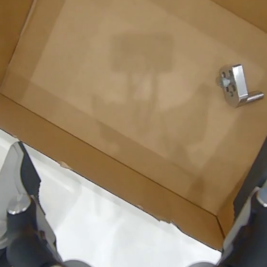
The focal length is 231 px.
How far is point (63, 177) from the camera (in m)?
0.287
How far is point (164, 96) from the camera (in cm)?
25.5
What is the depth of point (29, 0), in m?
0.237
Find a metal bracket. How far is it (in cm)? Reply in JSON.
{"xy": [238, 86], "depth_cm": 22.3}
